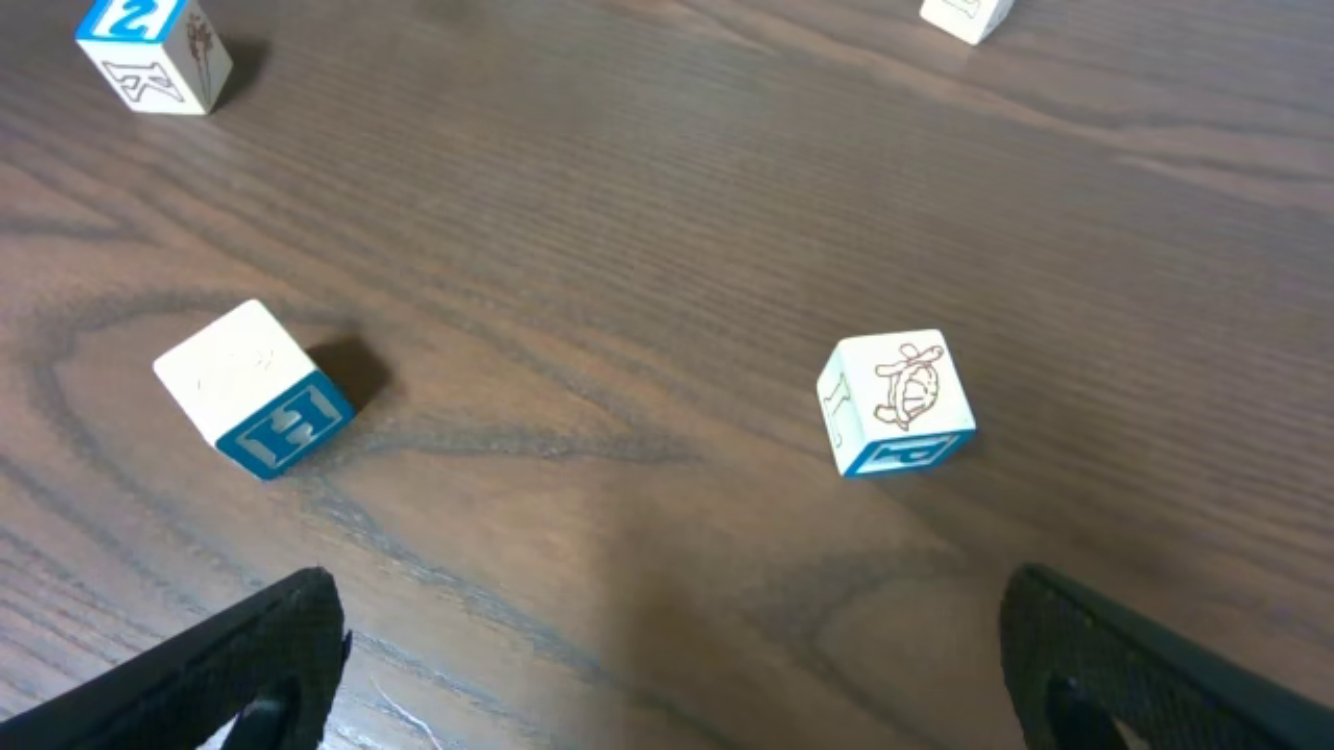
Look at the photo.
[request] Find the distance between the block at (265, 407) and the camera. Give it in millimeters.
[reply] 167 millimeters
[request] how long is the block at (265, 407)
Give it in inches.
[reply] 1.6 inches
